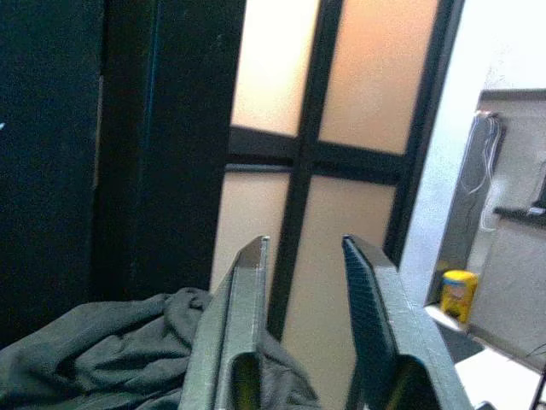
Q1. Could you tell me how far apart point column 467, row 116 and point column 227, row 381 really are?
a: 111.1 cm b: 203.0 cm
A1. a

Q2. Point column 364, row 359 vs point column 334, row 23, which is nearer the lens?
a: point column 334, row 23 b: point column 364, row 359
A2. b

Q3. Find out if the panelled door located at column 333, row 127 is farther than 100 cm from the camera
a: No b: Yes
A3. a

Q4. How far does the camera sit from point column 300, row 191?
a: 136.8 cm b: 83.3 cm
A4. b

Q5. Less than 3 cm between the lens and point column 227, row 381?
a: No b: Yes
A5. a

